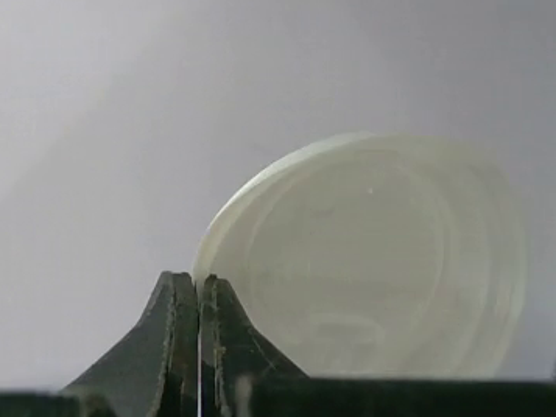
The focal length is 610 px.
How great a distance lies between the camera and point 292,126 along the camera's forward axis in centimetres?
67.9

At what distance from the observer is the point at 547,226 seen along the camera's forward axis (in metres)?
0.708

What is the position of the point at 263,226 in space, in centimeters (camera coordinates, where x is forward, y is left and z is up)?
(14.0, 0.3, -0.4)

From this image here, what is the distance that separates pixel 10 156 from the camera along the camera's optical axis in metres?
0.675

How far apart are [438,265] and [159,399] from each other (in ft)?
0.312

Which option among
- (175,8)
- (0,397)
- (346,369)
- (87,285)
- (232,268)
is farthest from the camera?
(87,285)

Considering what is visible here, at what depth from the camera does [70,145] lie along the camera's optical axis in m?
0.675

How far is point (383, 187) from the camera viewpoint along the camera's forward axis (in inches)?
5.65

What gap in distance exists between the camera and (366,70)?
0.669 m

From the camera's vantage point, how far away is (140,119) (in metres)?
0.671

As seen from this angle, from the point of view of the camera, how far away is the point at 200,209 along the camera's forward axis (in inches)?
27.26

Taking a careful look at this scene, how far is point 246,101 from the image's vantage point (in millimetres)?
672

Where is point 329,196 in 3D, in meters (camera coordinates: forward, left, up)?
(0.141, -0.011, 0.003)

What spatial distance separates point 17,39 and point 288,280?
24.27 inches

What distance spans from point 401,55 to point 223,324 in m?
0.604

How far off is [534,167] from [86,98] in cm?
49.8

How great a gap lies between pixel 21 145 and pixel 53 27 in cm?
13.8

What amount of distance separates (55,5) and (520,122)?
1.703ft

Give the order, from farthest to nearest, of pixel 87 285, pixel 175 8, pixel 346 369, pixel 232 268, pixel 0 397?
1. pixel 87 285
2. pixel 175 8
3. pixel 346 369
4. pixel 232 268
5. pixel 0 397

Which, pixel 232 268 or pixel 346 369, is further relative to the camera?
pixel 346 369

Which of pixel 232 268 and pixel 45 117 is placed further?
pixel 45 117

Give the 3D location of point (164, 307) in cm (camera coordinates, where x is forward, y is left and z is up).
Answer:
(11.7, 2.2, -1.9)

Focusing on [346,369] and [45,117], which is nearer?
[346,369]
